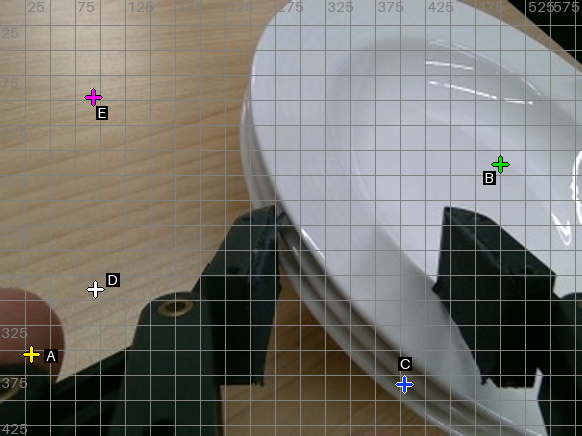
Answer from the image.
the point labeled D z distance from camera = 13.1 centimetres.
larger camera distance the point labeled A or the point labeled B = The point labeled B.
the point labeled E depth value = 17.4 centimetres.
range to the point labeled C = 8.9 centimetres.
